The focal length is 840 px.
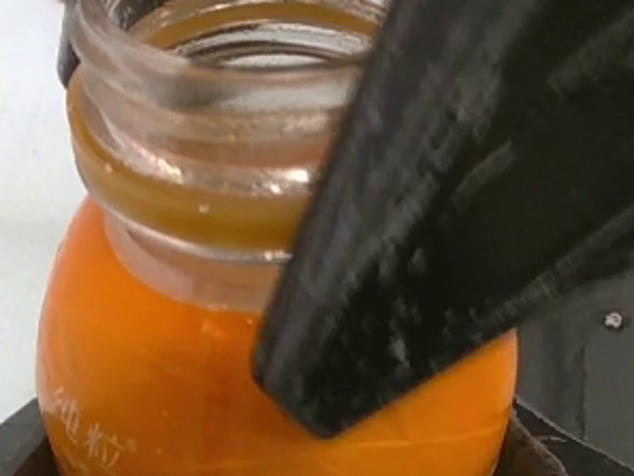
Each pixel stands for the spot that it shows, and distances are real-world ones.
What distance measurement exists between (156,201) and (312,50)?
31mm

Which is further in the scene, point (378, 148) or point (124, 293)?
point (124, 293)

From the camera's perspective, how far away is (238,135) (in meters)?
0.071

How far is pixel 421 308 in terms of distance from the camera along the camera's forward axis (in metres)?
0.070

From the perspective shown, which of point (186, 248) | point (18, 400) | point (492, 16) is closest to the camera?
point (492, 16)

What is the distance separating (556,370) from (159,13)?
0.385m

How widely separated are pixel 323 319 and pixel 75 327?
35mm

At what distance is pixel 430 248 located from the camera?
0.215 feet

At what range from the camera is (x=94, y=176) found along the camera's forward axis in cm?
7.7

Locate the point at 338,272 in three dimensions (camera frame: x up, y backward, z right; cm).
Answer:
(-0.3, -6.5, 0.2)

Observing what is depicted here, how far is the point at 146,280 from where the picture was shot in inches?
3.31

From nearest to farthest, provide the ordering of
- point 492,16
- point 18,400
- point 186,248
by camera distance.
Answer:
point 492,16
point 186,248
point 18,400

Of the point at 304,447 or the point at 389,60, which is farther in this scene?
the point at 304,447

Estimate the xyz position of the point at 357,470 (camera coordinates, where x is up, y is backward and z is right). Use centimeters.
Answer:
(-2.5, -8.7, 0.4)

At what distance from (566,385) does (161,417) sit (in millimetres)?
381

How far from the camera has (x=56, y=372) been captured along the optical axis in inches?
3.66

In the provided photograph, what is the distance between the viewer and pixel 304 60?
9.5 centimetres

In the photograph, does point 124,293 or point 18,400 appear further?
point 18,400

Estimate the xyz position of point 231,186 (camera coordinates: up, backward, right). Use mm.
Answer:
(4, -72, -7)

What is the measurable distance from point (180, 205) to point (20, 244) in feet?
1.352

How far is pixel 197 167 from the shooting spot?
0.237 ft

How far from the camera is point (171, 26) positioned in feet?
0.302

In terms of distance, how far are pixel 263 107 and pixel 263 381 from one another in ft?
0.078
